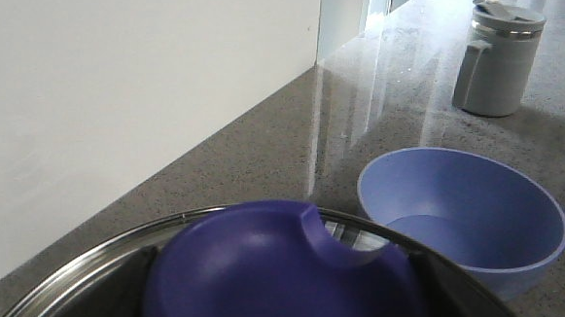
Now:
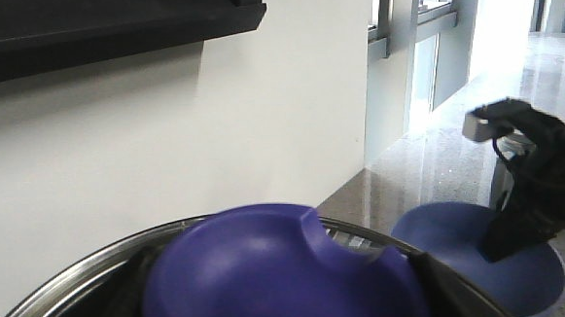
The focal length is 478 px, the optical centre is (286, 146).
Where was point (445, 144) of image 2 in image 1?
[405, 43]
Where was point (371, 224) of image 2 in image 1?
[322, 121]
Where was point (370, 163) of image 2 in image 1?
[322, 60]
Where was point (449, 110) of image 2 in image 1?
[410, 11]
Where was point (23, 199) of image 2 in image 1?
out of view
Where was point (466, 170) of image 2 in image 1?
[426, 69]
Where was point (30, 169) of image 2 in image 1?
out of view
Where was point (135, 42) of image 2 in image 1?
out of view
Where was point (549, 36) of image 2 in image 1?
out of view
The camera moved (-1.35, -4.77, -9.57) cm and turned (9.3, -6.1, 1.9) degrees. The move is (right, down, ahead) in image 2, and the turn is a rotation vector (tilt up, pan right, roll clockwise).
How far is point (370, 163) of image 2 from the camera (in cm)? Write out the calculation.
In image 1: (322, 60)
Lens distortion: small
Corrected for the turn = (322, 60) rotated by (-9.3, 6.1, -1.9) degrees = (371, 136)
Shift in y = 136 - 163 = -27 px
Pixels from centre = 136 - 146 = -10 px
Depth = (focal length · move down - pixels from centre · move ahead) / shift = (478 · (-4.77) - (-10) · (-9.57)) / (-27) = (-2280.06 - 95.7) / (-27) = -2375.76 / (-27) = 88.0 cm
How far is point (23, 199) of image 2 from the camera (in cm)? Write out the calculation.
In image 1: out of view, so can't triangulate
Depth ≈ 34.2 cm
